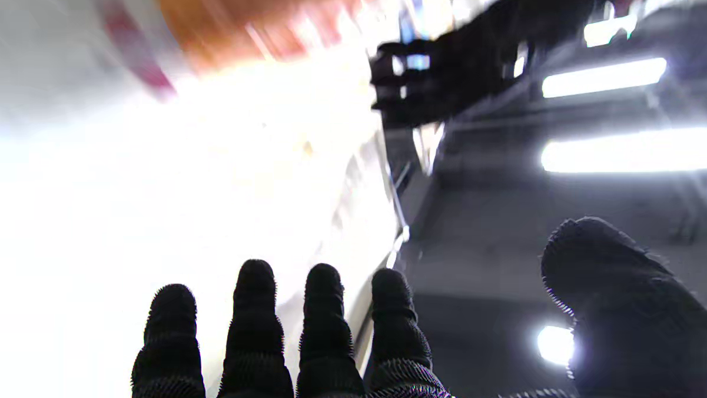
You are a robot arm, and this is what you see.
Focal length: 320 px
is point (305,260) behind point (214,328) depth-wise
Answer:
Yes.
Please estimate how far point (214,328) lies from point (307,222). Report lengths in millimeters. No need to be exact. Digits only.
Answer:
291
From where this photo was taken, how far away is point (173,269)? Report lengths in millimeters. No need to be exact. Digits only.
Answer:
440
In this picture, how far from the camera is point (301,235)? Report lengths in millimeters. No need to be exact. Digits only.
Answer:
690
What's the distance to point (307,222) from the camera position? Report lengths in millimeters. No need to be exact. Digits only.
Answer:
710
How do point (123,361) and point (170,278) compare, which is closer to the camera?
Answer:
point (123,361)
Distance of point (170,278) relative to point (173,269)? Report lengths in millimeters. No need to be exact. Digits only.
Answer:
12
Kindly provide the distance between point (301,235) and point (123,361). Report lengths in millimeters. No need to be exact. Digits only.
Answer:
377
